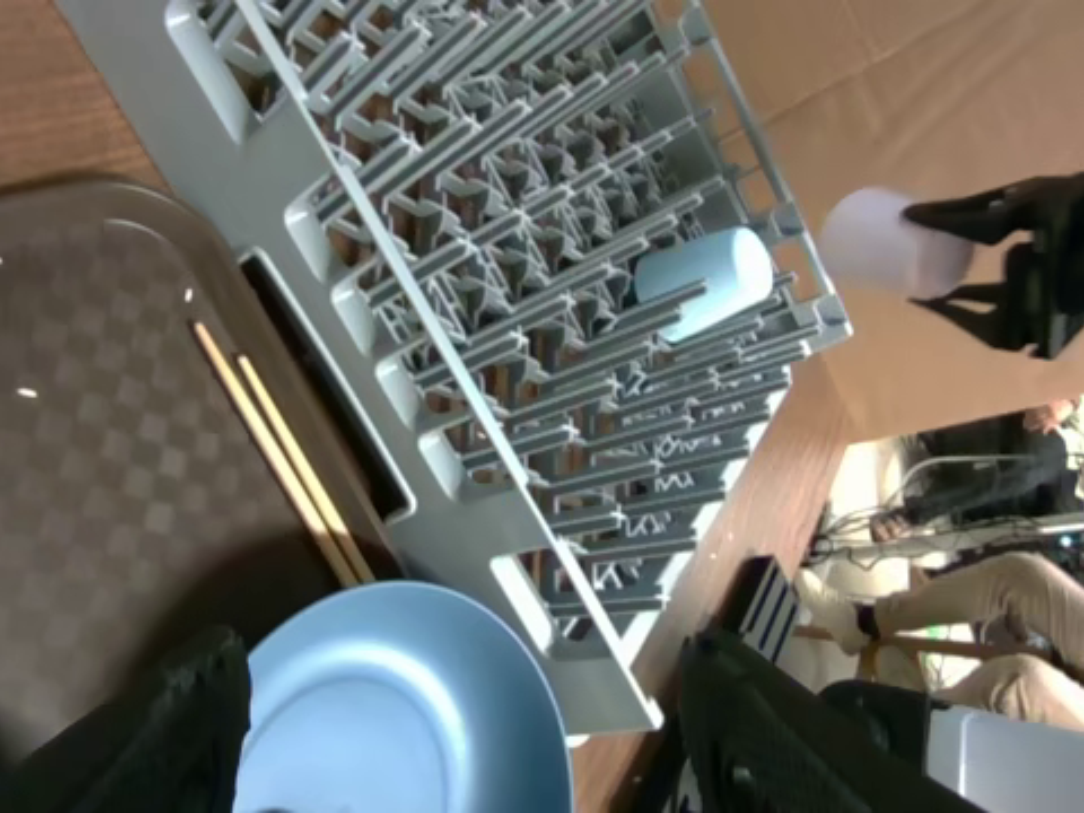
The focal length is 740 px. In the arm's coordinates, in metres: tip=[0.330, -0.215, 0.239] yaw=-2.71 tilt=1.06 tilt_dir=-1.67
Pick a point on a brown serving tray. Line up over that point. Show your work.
Brown serving tray: pixel (82, 520)
Going straight down, the gripper lands at: (13, 688)
Offset right in the picture ≈ 0.010 m
Offset up in the picture ≈ 0.063 m
Picture right, in the arm's axes = (cos(yaw), sin(yaw)) = (cos(-2.71), sin(-2.71)) = (-0.908, -0.418)
Picture up, in the arm's axes = (-sin(yaw), cos(yaw)) = (0.418, -0.908)
Move = offset right × picture right + offset up × picture up = 0.010 × (-0.908, -0.418) + 0.063 × (0.418, -0.908) = (0.017, -0.061) m
Target = tip + move = (0.330, -0.215) + (0.017, -0.061) = (0.347, -0.276) m
Length of the move = √(0.017² + (-0.061)²) = 0.063 m
Lined up already (within 0.02 m)? 0.063 ≥ 0.02, so no
